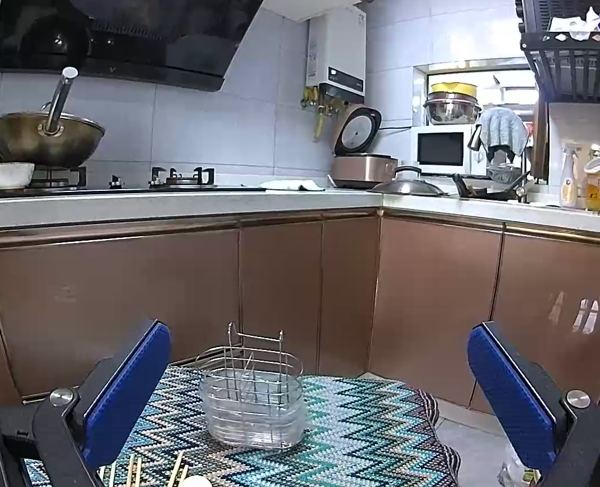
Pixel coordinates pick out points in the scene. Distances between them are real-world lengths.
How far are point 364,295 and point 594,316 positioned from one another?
2.607 feet

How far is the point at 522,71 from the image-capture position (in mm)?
1294

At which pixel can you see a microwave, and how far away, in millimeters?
(445, 150), 1527 millimeters

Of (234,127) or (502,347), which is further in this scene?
(234,127)

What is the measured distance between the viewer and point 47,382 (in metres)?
0.521

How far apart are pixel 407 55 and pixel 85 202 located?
174.1cm

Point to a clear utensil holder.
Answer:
(255, 402)

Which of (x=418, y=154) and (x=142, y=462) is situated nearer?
(x=142, y=462)

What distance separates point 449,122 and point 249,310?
1.299 m

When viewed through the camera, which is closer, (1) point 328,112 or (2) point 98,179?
(2) point 98,179

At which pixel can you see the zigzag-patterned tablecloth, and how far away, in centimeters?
(369,459), 42.1 centimeters

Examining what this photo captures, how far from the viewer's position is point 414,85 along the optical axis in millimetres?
1639

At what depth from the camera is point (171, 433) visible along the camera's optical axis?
45.6 cm

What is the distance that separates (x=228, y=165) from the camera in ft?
4.611

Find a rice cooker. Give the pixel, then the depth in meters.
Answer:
[363, 165], 1.590 meters

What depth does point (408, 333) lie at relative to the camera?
1.194 m

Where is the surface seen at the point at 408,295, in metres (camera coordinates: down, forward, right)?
(0.187, 1.180, 0.380)

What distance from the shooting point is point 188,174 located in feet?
4.231

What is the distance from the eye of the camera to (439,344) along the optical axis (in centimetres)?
110.6

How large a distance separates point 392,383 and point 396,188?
2.613 feet

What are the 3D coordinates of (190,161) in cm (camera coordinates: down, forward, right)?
(-31.1, 128.1, -42.8)

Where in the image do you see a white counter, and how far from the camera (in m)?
(142,204), 0.628 m

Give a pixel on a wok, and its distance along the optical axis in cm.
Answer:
[49, 145], 60.6 cm
